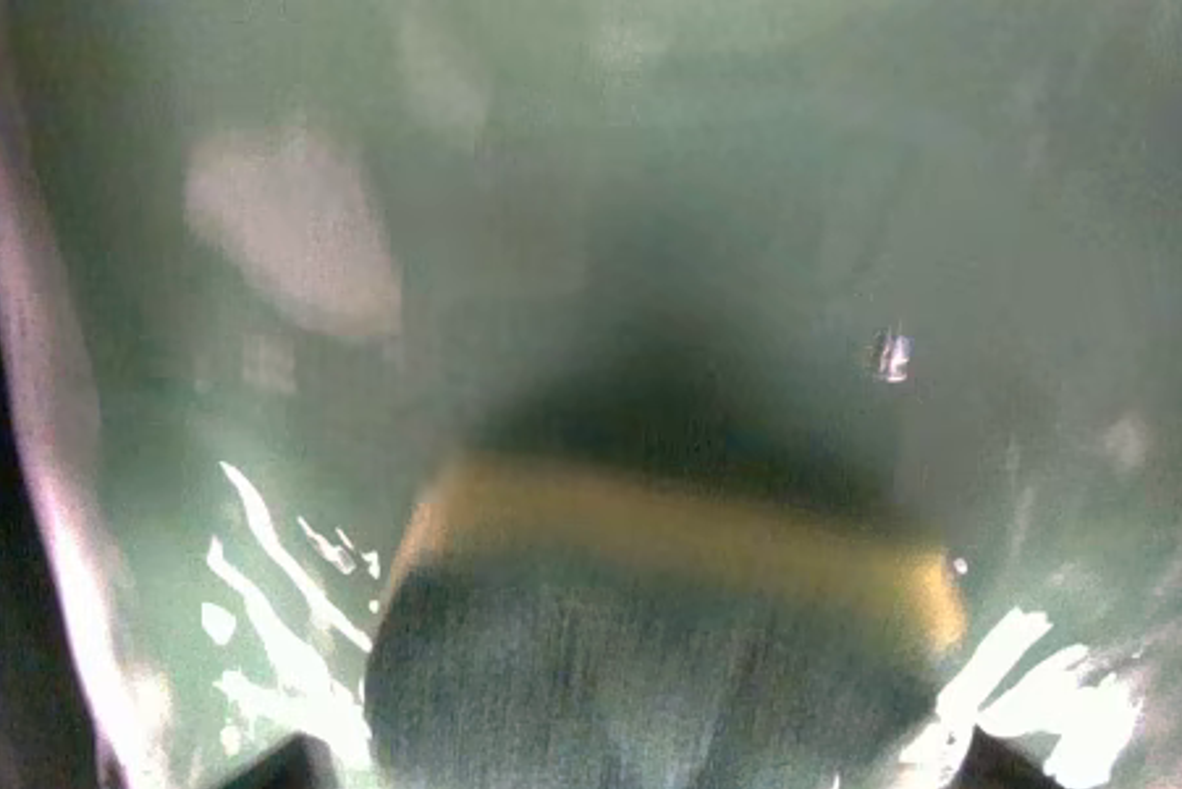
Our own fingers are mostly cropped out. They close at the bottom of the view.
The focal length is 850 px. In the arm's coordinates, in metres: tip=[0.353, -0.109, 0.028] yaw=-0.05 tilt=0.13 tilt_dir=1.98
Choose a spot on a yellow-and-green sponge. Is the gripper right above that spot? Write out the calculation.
Yellow-and-green sponge: at (643, 656)
Going straight down, the gripper lands at: (644, 747)
Error right in the picture ≈ 0.000 m
Error up in the picture ≈ 0.010 m
Picture right, in the arm's axes = (cos(yaw), sin(yaw)) = (cos(-0.05), sin(-0.05)) = (0.999, -0.050)
Picture up, in the arm's axes = (-sin(yaw), cos(yaw)) = (0.050, 0.999)
Move = error right × picture right + error up × picture up = 0.000 × (0.999, -0.050) + 0.010 × (0.050, 0.999) = (0.001, 0.010) m
New position = tip + move = (0.353, -0.109) + (0.001, 0.010) = (0.354, -0.099) m
Distance to move = √(0.001² + 0.010²) = 0.010 m
Lined up (within 0.02 m)? 0.010 < 0.02, so yes
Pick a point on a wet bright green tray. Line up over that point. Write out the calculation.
Wet bright green tray: at (669, 208)
Going straight down, the gripper lands at: (644, 747)
Error right in the picture ≈ 0.001 m
Error up in the picture ≈ 0.059 m
Picture right, in the arm's axes = (cos(yaw), sin(yaw)) = (cos(-0.05), sin(-0.05)) = (0.999, -0.050)
Picture up, in the arm's axes = (-sin(yaw), cos(yaw)) = (0.050, 0.999)
Move = error right × picture right + error up × picture up = 0.001 × (0.999, -0.050) + 0.059 × (0.050, 0.999) = (0.004, 0.059) m
New position = tip + move = (0.353, -0.109) + (0.004, 0.059) = (0.357, -0.050) m
Distance to move = √(0.004² + 0.059²) = 0.059 m
Already lined up (within 0.02 m)? 0.059 ≥ 0.02, so no
